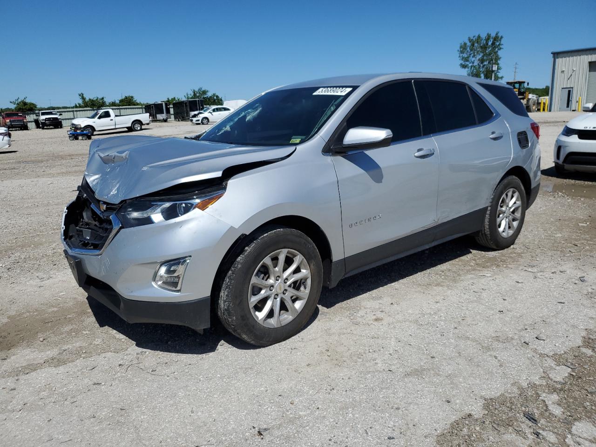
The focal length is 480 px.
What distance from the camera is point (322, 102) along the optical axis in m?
3.90

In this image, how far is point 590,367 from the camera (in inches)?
118

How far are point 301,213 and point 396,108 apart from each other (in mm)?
1439

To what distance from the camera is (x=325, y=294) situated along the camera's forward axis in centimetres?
426

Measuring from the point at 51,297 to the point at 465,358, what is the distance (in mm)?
3515

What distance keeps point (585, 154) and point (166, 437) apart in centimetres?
874

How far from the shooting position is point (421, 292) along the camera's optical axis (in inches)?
167

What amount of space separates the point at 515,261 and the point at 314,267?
2.63m

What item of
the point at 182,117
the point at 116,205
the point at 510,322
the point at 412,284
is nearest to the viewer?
the point at 116,205

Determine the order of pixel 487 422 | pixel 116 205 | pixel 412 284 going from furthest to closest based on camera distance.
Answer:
pixel 412 284 → pixel 116 205 → pixel 487 422

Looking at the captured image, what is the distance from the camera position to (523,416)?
2557mm

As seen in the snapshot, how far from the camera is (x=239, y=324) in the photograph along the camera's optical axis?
122 inches

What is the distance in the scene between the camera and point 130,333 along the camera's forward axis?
12.0ft

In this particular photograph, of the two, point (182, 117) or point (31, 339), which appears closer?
point (31, 339)

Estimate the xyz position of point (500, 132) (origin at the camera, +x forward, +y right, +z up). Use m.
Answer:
(4.86, 2.03, 0.91)

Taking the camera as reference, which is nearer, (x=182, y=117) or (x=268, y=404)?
(x=268, y=404)

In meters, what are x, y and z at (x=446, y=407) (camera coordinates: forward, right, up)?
(2.66, 0.82, -1.01)

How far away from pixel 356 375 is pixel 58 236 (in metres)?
4.69

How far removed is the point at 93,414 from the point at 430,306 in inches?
102

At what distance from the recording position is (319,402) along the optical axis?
274 centimetres

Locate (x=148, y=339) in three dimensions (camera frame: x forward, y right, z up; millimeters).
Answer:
(3557, -1100, -850)

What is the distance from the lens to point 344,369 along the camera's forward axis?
10.1 feet

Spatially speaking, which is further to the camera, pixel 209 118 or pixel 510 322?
pixel 209 118
